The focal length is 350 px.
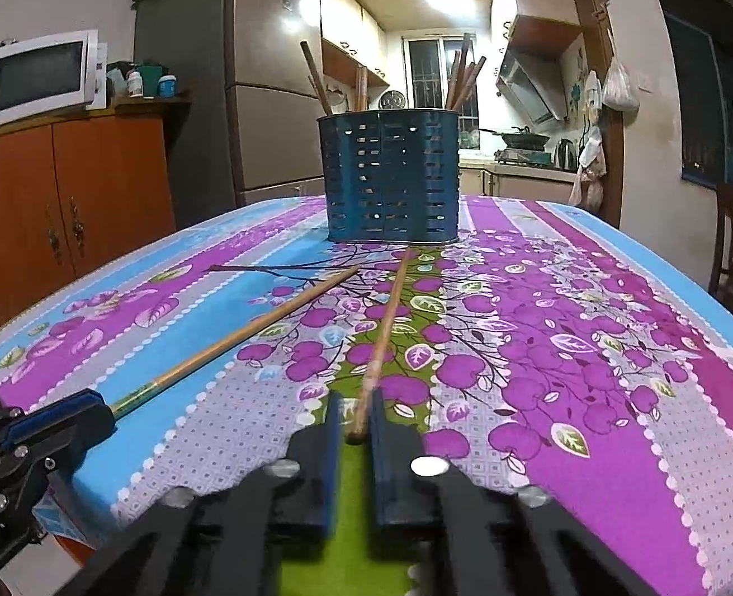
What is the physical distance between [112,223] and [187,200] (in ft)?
1.098

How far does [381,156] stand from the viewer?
1.050 ft

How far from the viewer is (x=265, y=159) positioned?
3.342 feet

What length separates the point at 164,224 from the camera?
944mm

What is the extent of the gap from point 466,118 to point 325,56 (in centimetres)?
180.5

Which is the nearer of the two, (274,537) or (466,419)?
(274,537)

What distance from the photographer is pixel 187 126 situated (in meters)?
0.946

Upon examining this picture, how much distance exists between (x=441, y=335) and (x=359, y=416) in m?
0.075

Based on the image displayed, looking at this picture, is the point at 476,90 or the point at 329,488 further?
the point at 476,90

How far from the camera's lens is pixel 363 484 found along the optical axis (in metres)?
0.096

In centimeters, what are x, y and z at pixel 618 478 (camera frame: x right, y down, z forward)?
(8.9, 6.1, 8.3)

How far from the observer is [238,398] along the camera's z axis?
5.47 inches

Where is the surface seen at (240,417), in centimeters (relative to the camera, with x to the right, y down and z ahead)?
(-5.2, 4.8, 12.8)

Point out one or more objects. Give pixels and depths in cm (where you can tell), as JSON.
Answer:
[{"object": "microwave", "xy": [41, 79]}, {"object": "table", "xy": [633, 397], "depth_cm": 11.8}, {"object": "orange cabinet", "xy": [36, 202]}]

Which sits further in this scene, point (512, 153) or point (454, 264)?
point (512, 153)

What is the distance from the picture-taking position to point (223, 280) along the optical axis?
0.283 m

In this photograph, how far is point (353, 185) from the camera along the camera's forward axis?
34.3 centimetres

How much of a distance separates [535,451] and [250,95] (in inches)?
44.33
